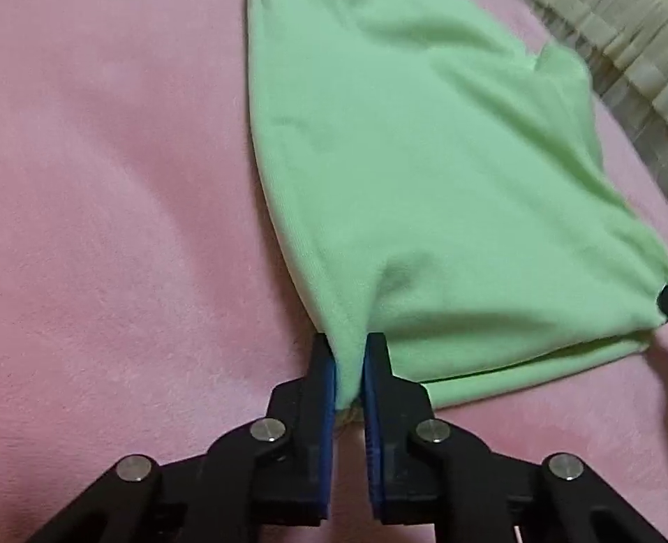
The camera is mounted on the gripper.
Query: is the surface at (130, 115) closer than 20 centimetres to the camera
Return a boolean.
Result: True
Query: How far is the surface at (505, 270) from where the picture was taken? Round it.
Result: In this image, the depth of the surface at (505, 270) is roughly 16 centimetres.
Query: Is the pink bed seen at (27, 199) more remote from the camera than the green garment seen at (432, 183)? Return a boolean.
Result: False
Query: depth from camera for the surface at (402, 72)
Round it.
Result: The z-distance from the camera to the surface at (402, 72) is 21 centimetres.
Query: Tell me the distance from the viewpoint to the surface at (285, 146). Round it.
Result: The camera sees the surface at (285, 146) at a depth of 15 centimetres.
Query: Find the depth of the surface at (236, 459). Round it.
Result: The depth of the surface at (236, 459) is 7 centimetres.
